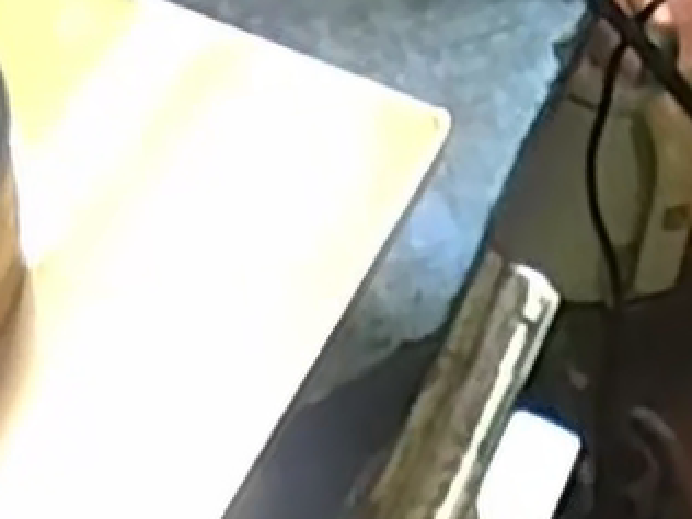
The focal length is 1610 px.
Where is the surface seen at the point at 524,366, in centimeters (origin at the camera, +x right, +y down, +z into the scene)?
(5.0, 3.0, 45.6)

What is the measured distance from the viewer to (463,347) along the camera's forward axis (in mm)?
453

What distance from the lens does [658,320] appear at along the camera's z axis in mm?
1384

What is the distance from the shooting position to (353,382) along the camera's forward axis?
410 mm

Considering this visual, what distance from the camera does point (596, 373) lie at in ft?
4.521

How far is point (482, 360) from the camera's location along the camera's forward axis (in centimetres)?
45.2

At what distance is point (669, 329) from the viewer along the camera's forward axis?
1.381 metres

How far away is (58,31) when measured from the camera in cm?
40.9

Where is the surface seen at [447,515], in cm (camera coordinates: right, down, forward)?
(2.7, 6.7, 42.6)

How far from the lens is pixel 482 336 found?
0.456m

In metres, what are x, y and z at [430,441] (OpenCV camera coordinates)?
(0.023, 0.049, 0.438)

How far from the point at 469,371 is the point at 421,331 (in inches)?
1.28

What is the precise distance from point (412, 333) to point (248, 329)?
7.0cm

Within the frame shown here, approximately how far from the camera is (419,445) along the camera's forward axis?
43.6 centimetres
